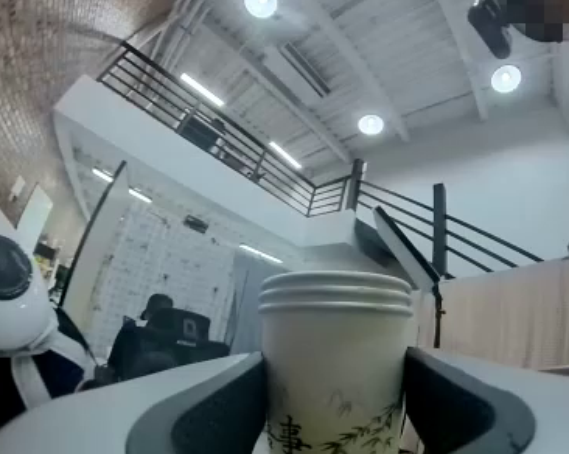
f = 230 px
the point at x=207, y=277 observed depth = 2.45 metres
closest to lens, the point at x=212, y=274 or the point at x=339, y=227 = the point at x=212, y=274
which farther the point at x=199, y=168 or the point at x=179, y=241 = the point at x=199, y=168
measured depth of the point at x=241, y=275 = 2.70 metres
